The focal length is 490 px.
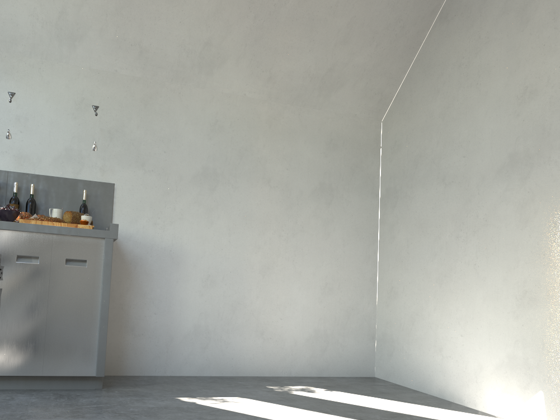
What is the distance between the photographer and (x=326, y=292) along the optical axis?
435 centimetres

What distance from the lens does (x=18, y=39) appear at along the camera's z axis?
11.5 feet

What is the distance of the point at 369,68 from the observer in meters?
4.43

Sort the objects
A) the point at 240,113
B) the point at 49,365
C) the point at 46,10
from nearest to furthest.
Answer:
1. the point at 49,365
2. the point at 46,10
3. the point at 240,113

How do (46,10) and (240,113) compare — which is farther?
(240,113)

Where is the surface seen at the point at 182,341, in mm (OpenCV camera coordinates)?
(-783, 1048, 3761)

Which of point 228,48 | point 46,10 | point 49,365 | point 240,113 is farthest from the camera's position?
point 240,113

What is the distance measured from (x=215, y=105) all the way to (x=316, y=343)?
220 centimetres

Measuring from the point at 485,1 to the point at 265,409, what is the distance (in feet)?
10.6

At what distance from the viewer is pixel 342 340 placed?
14.3ft

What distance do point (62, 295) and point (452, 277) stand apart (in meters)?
2.77

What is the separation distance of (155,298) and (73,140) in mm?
1369

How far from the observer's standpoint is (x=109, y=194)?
12.1ft

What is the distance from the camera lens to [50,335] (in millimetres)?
2888

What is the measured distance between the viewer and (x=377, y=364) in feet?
14.5

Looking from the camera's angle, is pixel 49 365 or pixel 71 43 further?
pixel 71 43

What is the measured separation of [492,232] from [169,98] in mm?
2584

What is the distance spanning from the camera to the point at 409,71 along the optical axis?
454 centimetres

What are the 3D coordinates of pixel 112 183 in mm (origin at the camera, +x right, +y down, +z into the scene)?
(-1294, -208, 3696)

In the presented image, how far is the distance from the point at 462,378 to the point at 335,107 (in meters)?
2.47

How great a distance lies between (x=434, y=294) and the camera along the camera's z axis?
12.8 feet

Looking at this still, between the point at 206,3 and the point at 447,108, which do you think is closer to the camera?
the point at 206,3

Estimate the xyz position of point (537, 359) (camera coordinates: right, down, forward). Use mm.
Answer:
(1515, 900, 3067)
